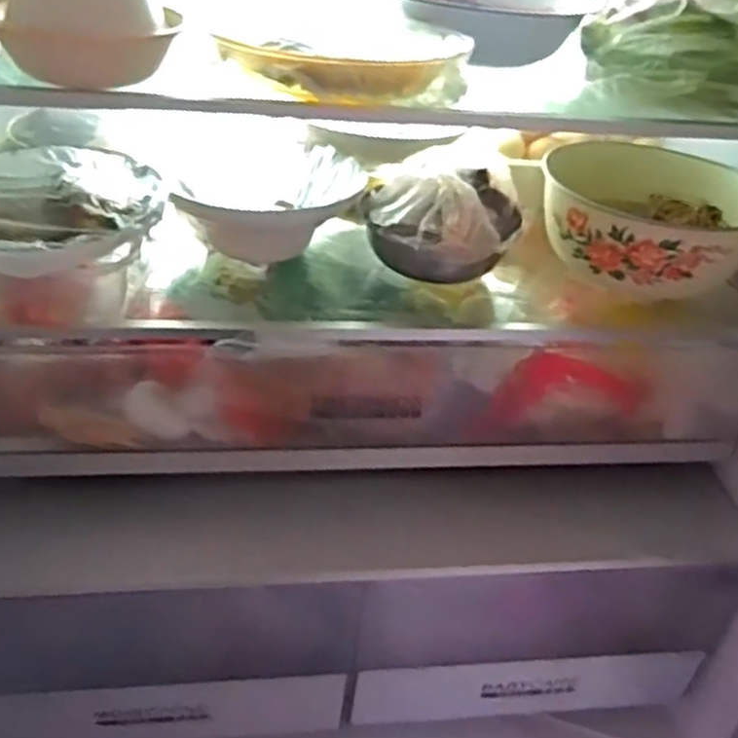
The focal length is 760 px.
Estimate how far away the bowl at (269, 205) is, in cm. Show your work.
Endpoints: (170, 190), (366, 190)
True size ≈ 17.5 cm
Size in the image = 366 − 170 = 196 px
Depth = focal length × true size ÷ size in the image = 760 × 17.5 ÷ 196 = 67.9 cm
